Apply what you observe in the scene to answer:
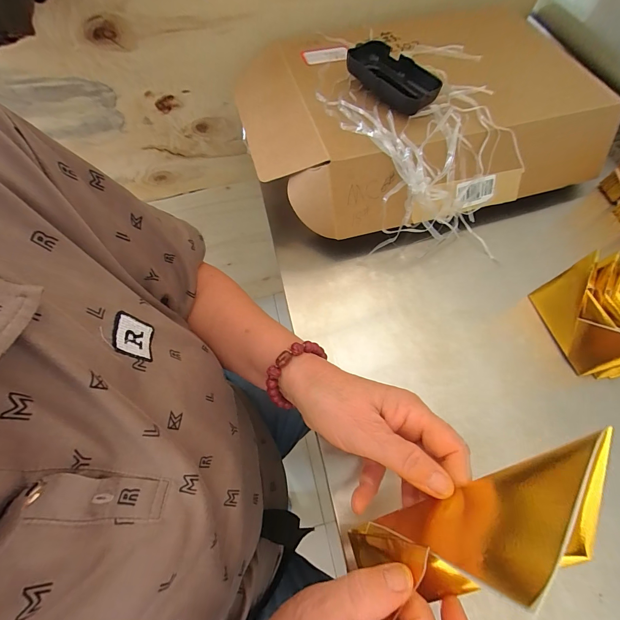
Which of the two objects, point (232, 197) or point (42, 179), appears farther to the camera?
point (232, 197)

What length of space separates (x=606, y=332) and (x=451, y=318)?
129mm

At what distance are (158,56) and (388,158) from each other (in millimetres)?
362

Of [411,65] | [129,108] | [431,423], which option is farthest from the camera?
[129,108]

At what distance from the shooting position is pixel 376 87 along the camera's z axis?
1.164 ft

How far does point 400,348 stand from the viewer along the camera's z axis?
1.065 ft

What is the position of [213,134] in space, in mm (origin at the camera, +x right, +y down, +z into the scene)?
(-173, -316, 562)

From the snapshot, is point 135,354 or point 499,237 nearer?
point 135,354

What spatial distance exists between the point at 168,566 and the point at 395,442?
15.1 cm

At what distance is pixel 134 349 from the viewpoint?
203mm

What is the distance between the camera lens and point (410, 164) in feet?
1.00

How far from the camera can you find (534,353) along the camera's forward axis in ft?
1.05

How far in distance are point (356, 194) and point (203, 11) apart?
12.52 inches

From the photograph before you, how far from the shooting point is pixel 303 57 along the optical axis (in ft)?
1.32

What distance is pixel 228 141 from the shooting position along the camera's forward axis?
0.58 meters

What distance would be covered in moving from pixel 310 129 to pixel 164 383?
300 millimetres

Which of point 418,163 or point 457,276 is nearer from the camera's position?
point 418,163

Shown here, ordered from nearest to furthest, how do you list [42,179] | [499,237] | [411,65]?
[42,179]
[411,65]
[499,237]

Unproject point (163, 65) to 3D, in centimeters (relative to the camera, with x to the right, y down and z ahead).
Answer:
(-20.6, -34.4, 44.0)

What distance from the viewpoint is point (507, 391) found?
0.30m

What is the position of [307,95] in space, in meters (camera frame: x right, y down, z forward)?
(-0.003, -0.250, 0.364)

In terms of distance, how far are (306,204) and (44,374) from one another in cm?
28.2

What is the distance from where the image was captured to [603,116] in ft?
1.15
